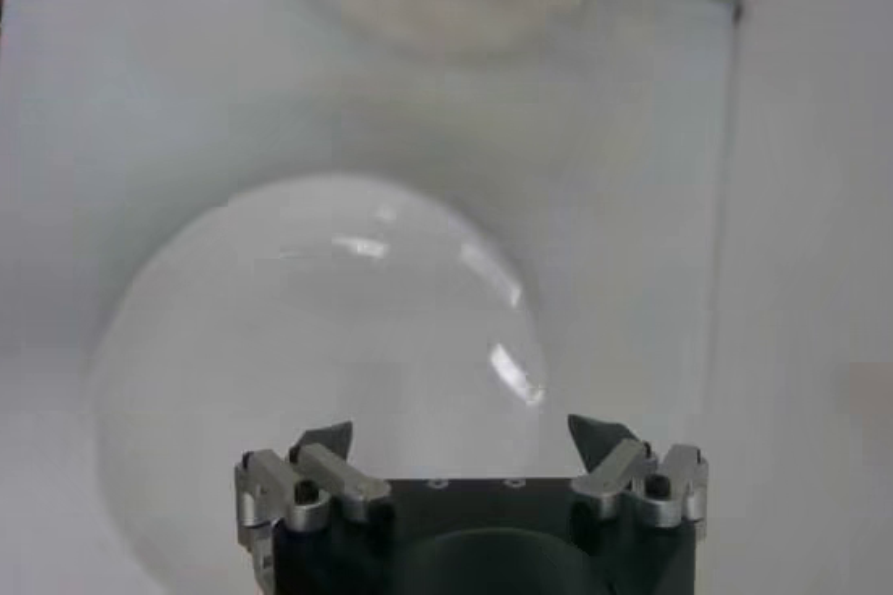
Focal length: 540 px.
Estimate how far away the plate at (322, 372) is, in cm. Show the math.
Real size ≈ 31.1 cm
Edges: (100, 443), (523, 292)
Apparent size = √((523 - 100)² + (443 - 292)²) = 449 px
Depth = focal length × real size / apparent size = 540 × 31.1 / 449 = 37.4 cm
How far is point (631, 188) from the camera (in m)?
0.484
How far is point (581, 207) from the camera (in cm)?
46.3
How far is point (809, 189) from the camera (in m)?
0.461
